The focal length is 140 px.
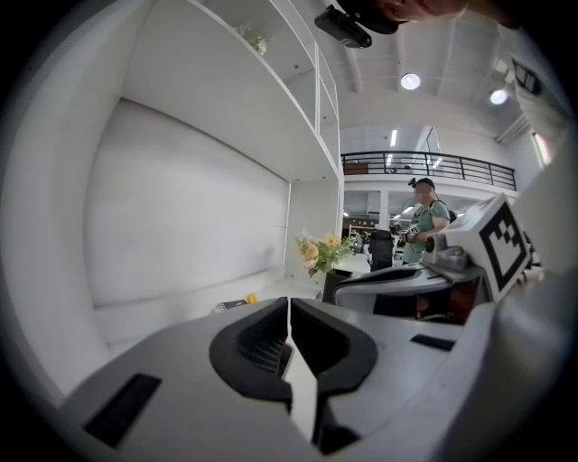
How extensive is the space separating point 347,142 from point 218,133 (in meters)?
4.977

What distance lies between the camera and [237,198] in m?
0.434

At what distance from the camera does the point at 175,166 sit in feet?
0.836

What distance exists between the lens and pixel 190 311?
0.933 feet

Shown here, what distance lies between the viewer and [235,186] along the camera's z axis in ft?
1.376

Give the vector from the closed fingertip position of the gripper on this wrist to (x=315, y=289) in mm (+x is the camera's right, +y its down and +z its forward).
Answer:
(111, 201, 458)

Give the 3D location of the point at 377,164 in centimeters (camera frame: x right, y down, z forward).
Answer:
(277.9, -210.9, 359.6)

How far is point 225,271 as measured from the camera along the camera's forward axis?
16.09 inches

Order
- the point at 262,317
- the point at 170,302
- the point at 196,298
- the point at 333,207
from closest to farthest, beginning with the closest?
the point at 262,317
the point at 170,302
the point at 196,298
the point at 333,207

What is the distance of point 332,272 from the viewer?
1.577 feet

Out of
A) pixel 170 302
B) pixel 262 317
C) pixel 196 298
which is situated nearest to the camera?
pixel 262 317

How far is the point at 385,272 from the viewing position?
0.477 feet

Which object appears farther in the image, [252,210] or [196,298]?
[252,210]

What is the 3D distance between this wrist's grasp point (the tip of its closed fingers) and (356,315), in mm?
51

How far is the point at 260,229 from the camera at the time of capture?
21.38 inches

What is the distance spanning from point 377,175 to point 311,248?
4.264 metres

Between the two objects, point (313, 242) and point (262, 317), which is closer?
point (262, 317)

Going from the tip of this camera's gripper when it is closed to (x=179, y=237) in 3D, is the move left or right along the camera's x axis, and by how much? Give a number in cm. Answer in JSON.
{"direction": "left", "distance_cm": 27.7}

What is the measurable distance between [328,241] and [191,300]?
0.406 m

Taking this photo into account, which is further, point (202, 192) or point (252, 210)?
point (252, 210)

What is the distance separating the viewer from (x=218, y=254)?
385 mm

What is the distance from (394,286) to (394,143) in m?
5.312

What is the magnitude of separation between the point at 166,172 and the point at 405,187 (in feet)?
15.254

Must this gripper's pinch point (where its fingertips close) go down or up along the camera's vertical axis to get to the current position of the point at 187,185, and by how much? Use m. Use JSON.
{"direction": "up", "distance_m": 0.170}

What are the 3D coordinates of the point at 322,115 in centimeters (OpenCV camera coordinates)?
(16.6, -55.9, 53.2)

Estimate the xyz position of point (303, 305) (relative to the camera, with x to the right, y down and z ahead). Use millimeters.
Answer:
(11, 54, 91)

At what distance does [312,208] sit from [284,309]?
1.863 ft
